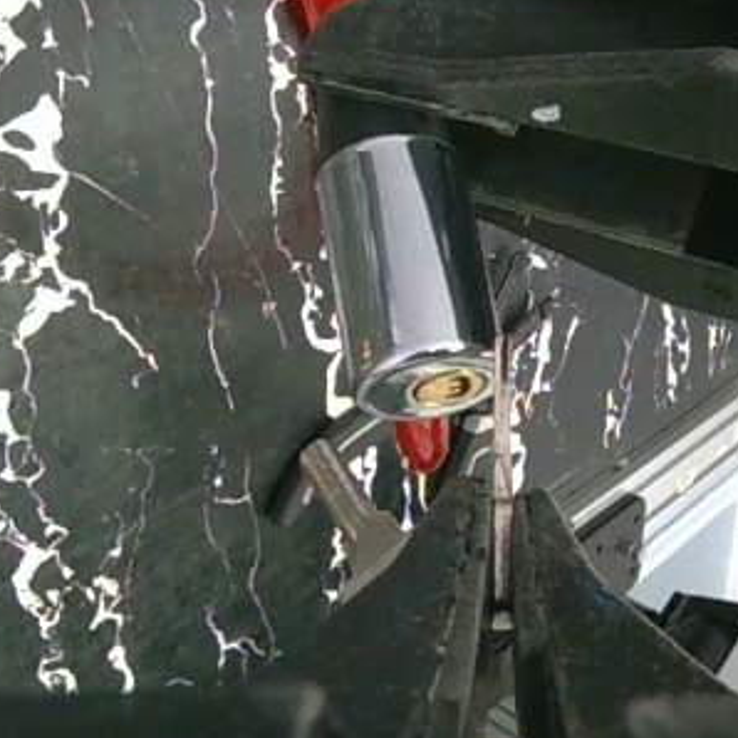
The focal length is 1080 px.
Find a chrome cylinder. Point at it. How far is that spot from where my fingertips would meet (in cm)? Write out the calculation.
Where the fingertips would meet: at (498, 507), depth ≈ 14.9 cm
Chrome cylinder: at (392, 196), depth ≈ 16.6 cm
Forward = object depth - fingertip depth = 16.6 - 14.9 = 1.7 cm
Right of the fingertips ≈ -1.7 cm
Down from the fingertips ≈ -4.6 cm
Distance = √(forward² + right² + down²) = √(1.7² + (-1.7)² + (-4.6)²) = 5.2 cm
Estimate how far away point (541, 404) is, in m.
0.55
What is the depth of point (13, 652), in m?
0.35
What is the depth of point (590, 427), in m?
0.60
